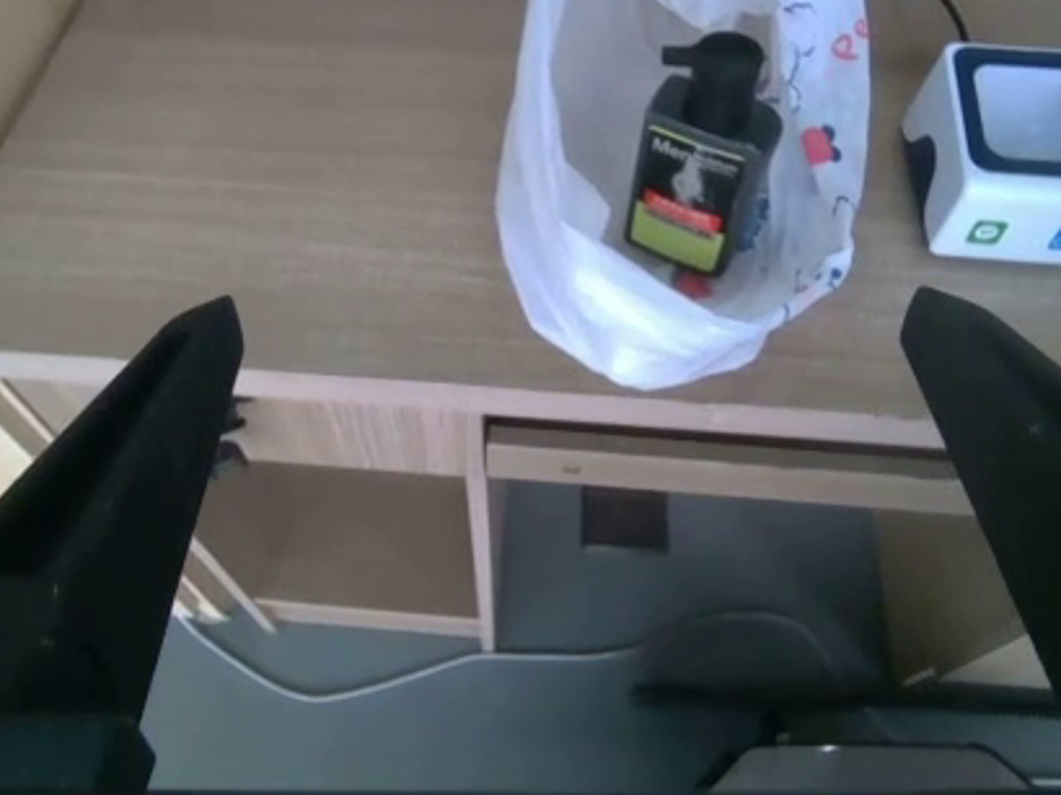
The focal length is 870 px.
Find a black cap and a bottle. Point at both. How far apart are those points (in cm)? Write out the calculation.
Black cap: pixel (723, 60), depth ≈ 38.3 cm
Bottle: pixel (710, 128), depth ≈ 40.3 cm
Gap in the image plane ≈ 2.4 cm
Depth gap = 40.3 - 38.3 = 2.0 cm
Distance = sqrt(gap in the image plane^2 + depth gap^2) = sqrt(2.4^2 + 2.0^2) = 3.1 cm
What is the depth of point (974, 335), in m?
0.11
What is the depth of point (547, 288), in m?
0.41
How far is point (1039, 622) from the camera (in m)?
0.10
